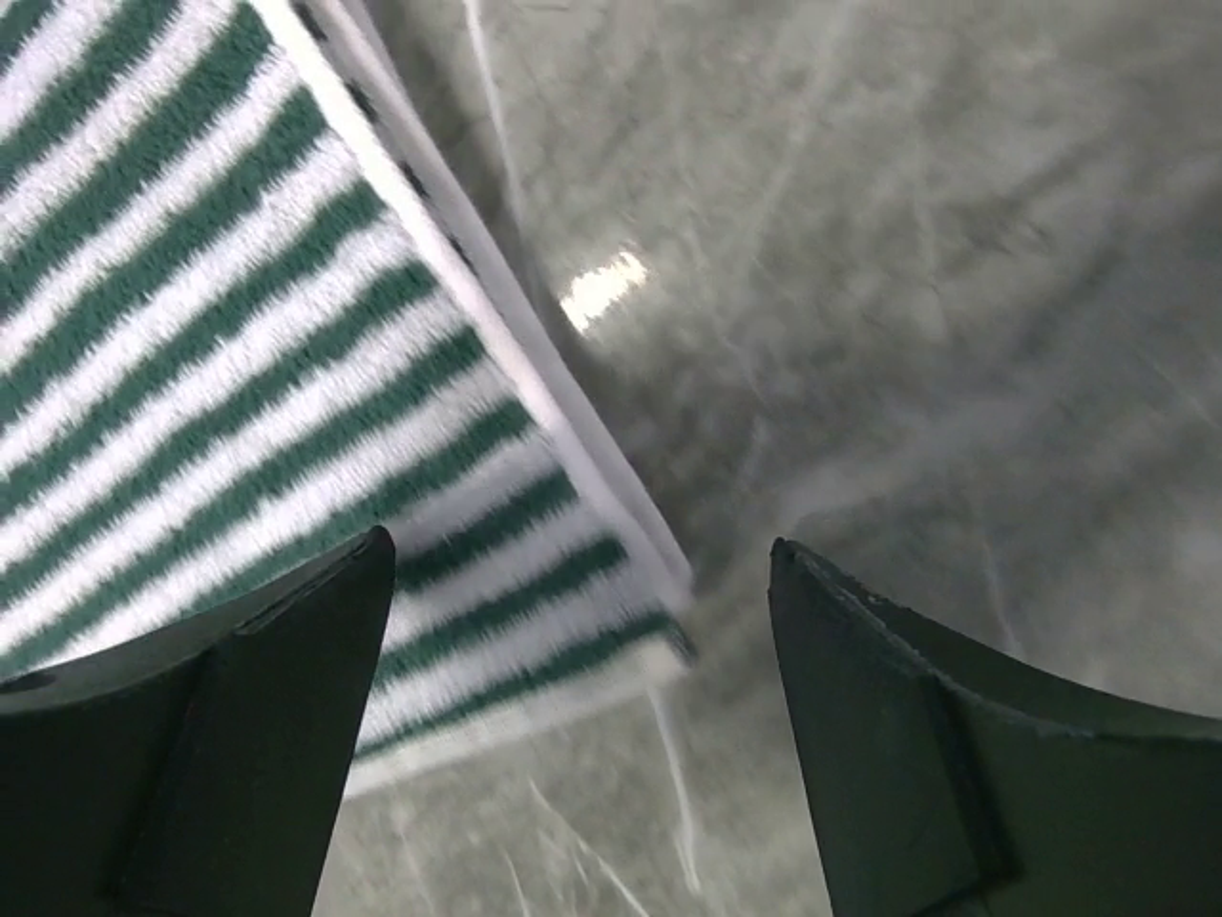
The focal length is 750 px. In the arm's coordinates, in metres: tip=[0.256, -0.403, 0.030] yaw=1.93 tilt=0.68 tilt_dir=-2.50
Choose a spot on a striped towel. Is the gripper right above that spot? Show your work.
Striped towel: at (260, 363)
Where the gripper would land: (578, 552)
Gap right in the picture: about -0.065 m
Gap up in the picture: about 0.036 m
Picture right, in the arm's axes = (cos(yaw), sin(yaw)) = (cos(1.93), sin(1.93)) = (-0.352, 0.936)
Picture up, in the arm's axes = (-sin(yaw), cos(yaw)) = (-0.936, -0.352)
Move = gap right * picture right + gap up * picture up = -0.065 * (-0.352, 0.936) + 0.036 * (-0.936, -0.352) = (-0.011, -0.074) m
Target = tip + move = (0.256, -0.403) + (-0.011, -0.074) = (0.245, -0.477) m
Length of the move = sqrt((-0.011)^2 + (-0.074)^2) = 0.075 m
Lined up (within 0.02 m)? 0.075 >= 0.02, so no
